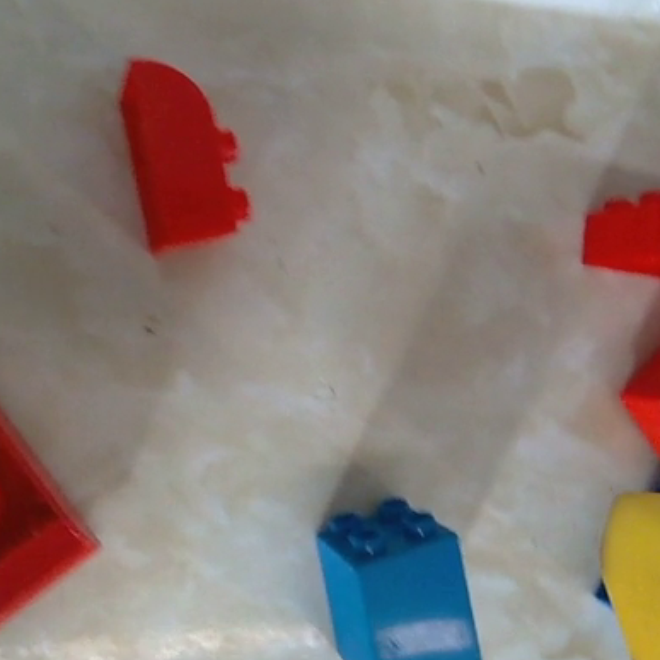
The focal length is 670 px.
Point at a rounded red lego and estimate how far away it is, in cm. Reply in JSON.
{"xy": [179, 178], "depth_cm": 16.8}
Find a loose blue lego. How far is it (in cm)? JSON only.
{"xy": [401, 587], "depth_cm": 17.8}
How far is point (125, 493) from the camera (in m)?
0.189
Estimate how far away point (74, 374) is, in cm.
18.7
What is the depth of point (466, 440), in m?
0.222
